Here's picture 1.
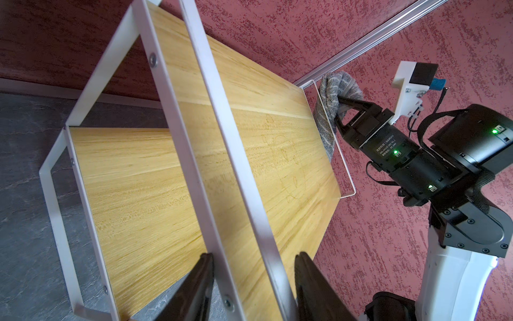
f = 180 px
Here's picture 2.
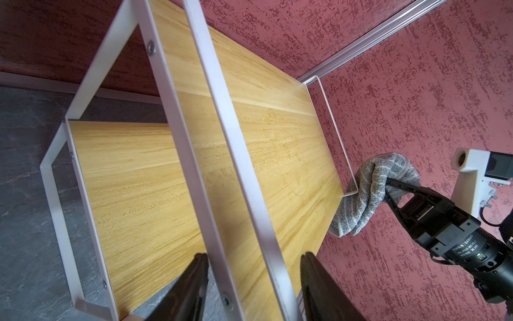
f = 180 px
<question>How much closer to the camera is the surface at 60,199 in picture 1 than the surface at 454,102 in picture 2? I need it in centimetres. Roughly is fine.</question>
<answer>22 cm.</answer>
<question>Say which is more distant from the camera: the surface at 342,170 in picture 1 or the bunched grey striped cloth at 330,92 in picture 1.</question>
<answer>The surface at 342,170 in picture 1.</answer>
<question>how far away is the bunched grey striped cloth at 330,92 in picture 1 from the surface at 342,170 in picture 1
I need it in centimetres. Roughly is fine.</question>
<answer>Around 44 cm.</answer>
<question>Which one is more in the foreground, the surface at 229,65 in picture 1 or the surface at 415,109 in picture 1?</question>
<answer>The surface at 229,65 in picture 1.</answer>
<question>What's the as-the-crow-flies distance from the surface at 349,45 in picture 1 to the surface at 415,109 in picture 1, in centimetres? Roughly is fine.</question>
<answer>Around 43 cm.</answer>
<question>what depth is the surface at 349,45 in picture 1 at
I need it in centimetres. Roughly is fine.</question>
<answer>Around 60 cm.</answer>
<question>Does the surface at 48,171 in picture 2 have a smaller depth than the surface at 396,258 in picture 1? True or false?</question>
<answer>True.</answer>
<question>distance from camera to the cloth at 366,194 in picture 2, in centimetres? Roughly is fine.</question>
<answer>Around 29 cm.</answer>
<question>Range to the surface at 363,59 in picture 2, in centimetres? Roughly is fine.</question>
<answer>Around 61 cm.</answer>
